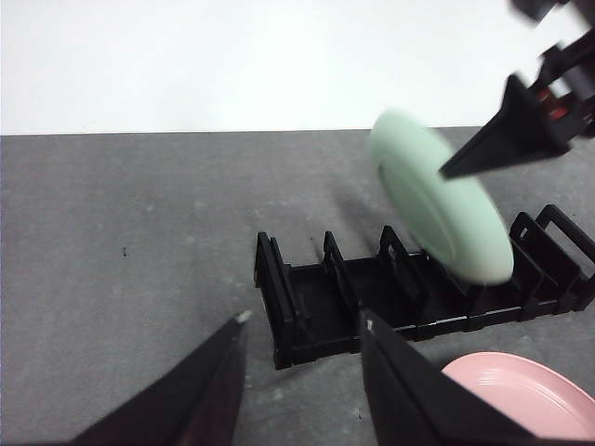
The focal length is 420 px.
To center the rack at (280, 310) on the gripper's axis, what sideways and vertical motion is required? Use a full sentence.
To center the rack at (280, 310) on the tool axis, the gripper moves 0.9 inches to the left and 5.5 inches down.
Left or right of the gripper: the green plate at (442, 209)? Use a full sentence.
To bring the tool in line with the green plate at (442, 209), nudge it right.
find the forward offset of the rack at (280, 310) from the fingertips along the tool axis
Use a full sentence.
The axial distance from the jaws to the rack at (280, 310) is 9.1 inches.
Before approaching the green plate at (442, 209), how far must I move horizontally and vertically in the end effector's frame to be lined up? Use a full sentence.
To center the green plate at (442, 209) on the tool axis, the gripper moves 4.1 inches to the right and 1.2 inches down.
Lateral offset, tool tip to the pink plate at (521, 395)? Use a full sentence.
With respect to the gripper tips, the lateral displacement of the pink plate at (521, 395) is 8.6 inches to the right.
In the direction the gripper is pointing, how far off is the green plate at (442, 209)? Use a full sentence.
Depth-wise, along the approach, the green plate at (442, 209) lies in front of the fingers by 7.8 inches.
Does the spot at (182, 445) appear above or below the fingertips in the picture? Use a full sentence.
In the picture, the spot at (182, 445) is below the fingertips.
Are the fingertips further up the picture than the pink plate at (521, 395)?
Yes.
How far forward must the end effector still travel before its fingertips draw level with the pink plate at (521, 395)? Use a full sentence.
The approach-axis offset between the TCP and the pink plate at (521, 395) is 9.3 inches.
